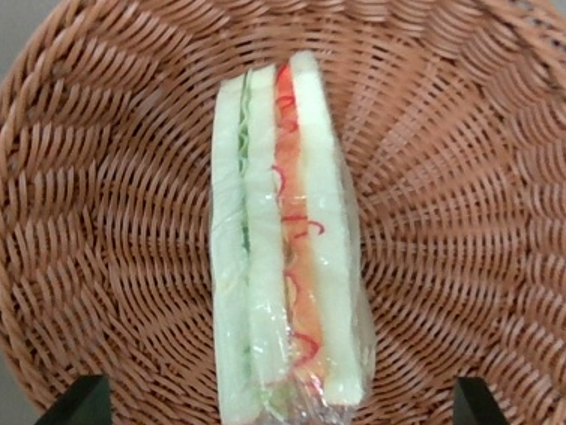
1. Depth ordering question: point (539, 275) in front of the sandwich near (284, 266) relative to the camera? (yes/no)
No
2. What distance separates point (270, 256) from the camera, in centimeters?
The depth is 20.4 cm.
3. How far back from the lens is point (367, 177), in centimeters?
I'd say 28.1 cm.
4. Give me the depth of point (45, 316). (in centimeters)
I'd estimate 29.0 cm.
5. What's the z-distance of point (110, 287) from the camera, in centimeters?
Estimated at 31.5 cm.
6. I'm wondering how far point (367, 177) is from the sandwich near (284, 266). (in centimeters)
Estimated: 9.6 cm.
